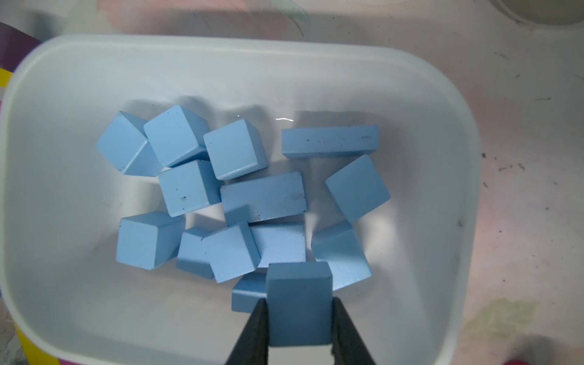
grip width for the block at (299,283) (cm): 2.6
sensor-to-block at (299,283) distance (cm): 8.3
the blue cube at (148,236) observed depth (cm): 14.4
